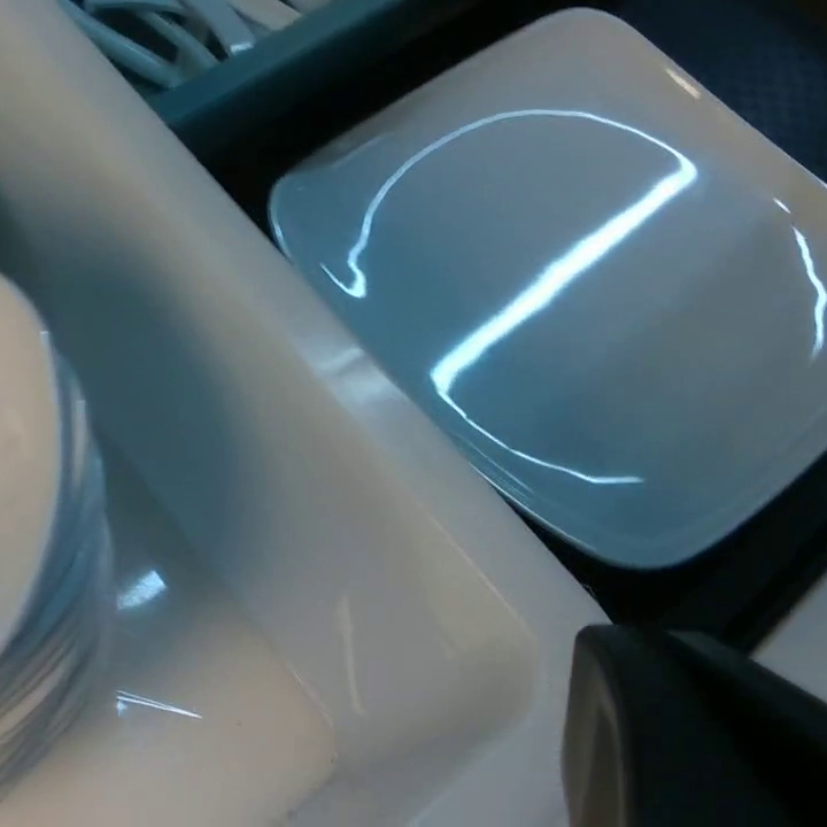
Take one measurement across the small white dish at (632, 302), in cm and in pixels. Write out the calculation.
Actual span ≈ 24.0 cm
Edges: (422, 87), (804, 469)
Span in the image = √((804 - 422)² + (469 - 87)²) = 540 px
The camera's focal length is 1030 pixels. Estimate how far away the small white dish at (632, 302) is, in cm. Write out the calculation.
Depth = focal length × actual span / span in the image = 1030 × 24.0 / 540 = 45.8 cm
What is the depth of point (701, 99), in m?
0.505
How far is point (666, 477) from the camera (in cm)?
41.7
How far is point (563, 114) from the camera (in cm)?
50.2
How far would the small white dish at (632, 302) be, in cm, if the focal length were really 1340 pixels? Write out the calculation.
Depth = focal length × actual span / span in the image = 1340 × 24.0 / 540 = 59.6 cm
